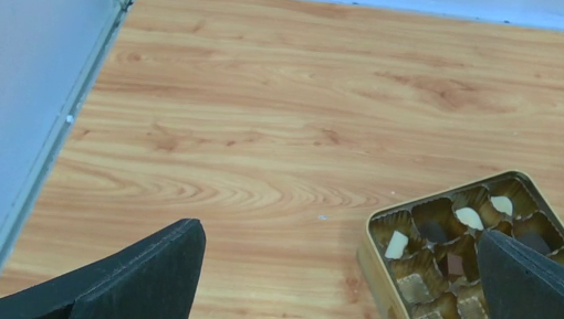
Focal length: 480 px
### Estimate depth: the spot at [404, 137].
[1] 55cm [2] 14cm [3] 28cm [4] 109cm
1

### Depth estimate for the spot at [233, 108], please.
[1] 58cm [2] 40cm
1

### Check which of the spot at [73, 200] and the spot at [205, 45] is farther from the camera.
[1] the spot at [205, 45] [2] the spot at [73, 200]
1

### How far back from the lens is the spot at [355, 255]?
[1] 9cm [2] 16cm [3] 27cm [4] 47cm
4

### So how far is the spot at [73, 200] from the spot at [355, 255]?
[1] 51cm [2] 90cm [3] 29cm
3

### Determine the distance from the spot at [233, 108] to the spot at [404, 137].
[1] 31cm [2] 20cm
2

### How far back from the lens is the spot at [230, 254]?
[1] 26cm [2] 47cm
2

